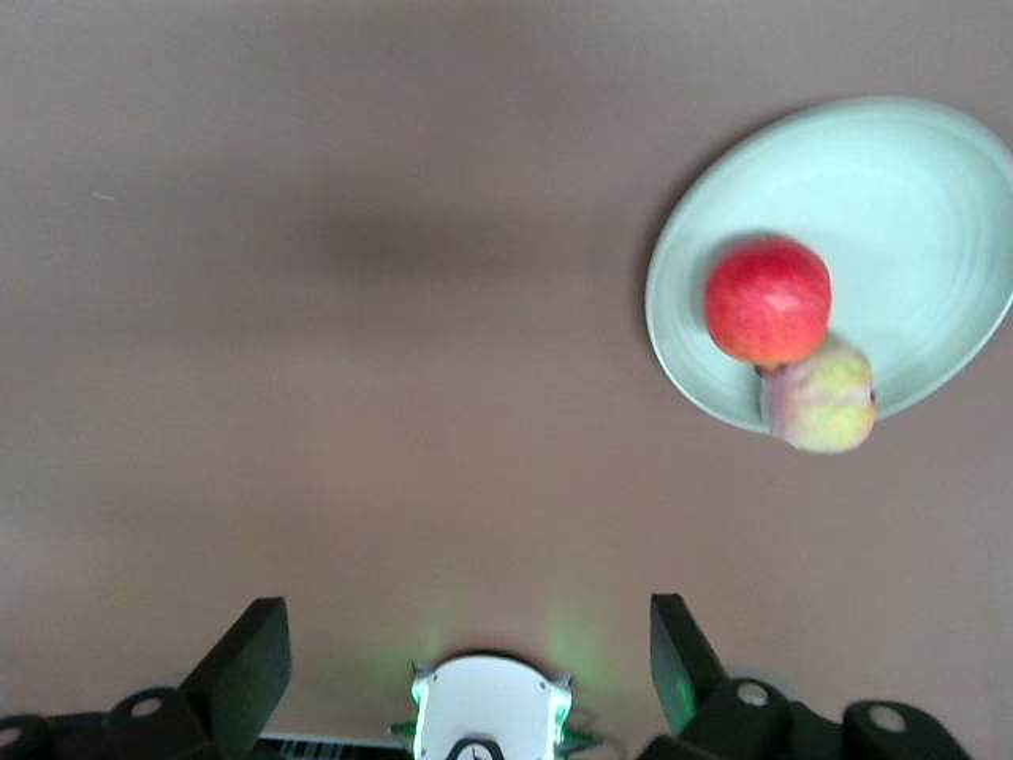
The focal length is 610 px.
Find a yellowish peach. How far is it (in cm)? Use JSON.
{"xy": [823, 401], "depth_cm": 38.3}
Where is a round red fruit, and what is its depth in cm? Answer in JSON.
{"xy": [765, 300], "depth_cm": 35.7}
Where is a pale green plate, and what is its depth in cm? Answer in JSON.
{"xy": [887, 192], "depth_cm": 36.8}
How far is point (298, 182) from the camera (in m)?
0.404
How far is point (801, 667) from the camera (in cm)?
64.9
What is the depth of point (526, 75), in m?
0.353
